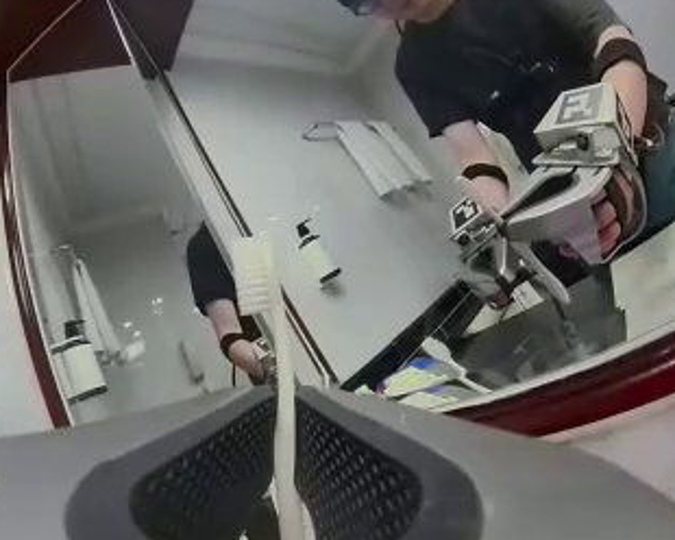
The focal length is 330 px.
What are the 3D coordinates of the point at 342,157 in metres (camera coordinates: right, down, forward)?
(0.028, -0.431, 1.221)

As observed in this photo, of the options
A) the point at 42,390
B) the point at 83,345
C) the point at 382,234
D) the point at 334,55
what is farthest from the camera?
the point at 334,55

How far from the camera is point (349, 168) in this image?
120.4cm

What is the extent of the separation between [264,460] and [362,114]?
5.455ft

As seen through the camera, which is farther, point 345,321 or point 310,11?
point 310,11

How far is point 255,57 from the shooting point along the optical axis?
1219 mm

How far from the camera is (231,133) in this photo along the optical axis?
927mm

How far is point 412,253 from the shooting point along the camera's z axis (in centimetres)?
117.6

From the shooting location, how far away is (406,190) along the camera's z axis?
4.516 ft

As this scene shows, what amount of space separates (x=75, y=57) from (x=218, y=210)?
2.059 ft

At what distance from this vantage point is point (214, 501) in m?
0.078

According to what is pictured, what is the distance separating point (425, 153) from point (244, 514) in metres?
1.662

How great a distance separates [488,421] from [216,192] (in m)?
0.777

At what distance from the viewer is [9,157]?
461mm

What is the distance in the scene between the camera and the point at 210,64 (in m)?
1.040

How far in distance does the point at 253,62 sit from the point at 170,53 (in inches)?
18.54

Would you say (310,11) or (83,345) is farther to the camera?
(310,11)

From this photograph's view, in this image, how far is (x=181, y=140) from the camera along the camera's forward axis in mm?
806

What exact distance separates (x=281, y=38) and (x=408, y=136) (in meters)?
0.791

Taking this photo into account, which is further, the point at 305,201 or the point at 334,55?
the point at 334,55

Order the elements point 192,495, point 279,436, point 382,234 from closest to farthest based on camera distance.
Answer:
1. point 192,495
2. point 279,436
3. point 382,234

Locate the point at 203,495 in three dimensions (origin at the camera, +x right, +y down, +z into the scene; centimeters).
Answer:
(-3.2, 6.0, 7.4)

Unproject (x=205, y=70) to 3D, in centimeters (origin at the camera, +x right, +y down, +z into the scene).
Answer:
(-47.6, -73.3, 100.6)
